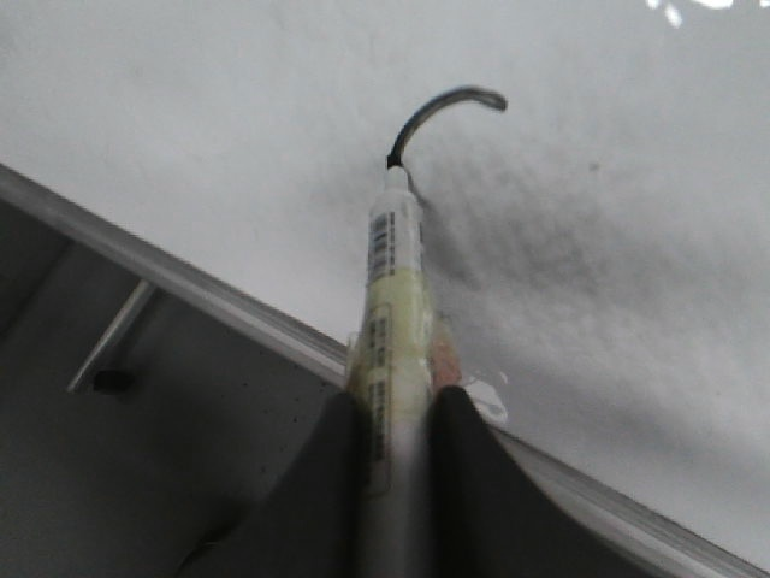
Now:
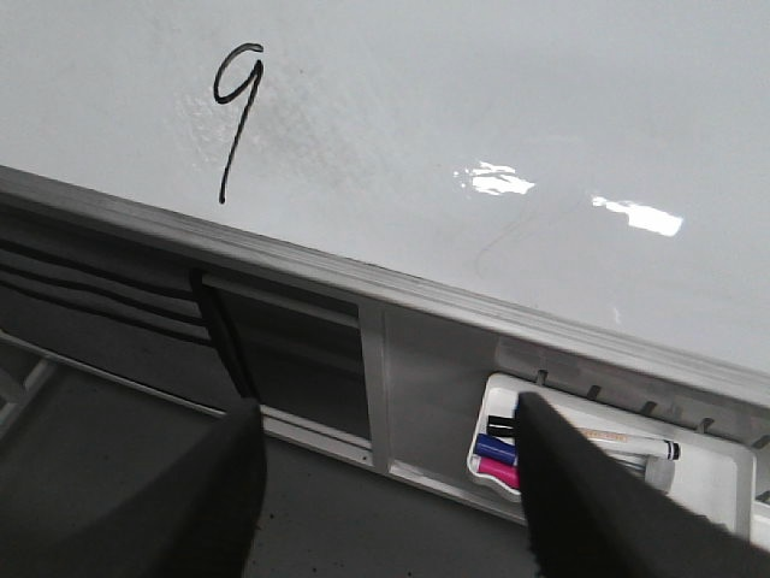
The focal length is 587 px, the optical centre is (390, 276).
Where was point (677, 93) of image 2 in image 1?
out of view
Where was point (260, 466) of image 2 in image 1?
on the gripper
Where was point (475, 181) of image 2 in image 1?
out of view
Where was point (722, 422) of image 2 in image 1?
out of view
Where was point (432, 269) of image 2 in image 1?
out of view
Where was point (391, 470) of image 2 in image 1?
hidden
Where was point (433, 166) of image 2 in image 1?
out of view
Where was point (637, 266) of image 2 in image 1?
out of view
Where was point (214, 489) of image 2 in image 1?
on the gripper
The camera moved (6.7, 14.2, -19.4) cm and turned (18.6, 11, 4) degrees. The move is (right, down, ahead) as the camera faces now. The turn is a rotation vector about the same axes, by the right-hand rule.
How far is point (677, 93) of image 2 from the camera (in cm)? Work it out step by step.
Match in image 1: out of view, so can't triangulate
Depth: about 29.9 cm
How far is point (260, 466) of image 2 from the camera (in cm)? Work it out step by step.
Match in image 1: it moves with the camera, so can't triangulate
Depth: about 10.3 cm
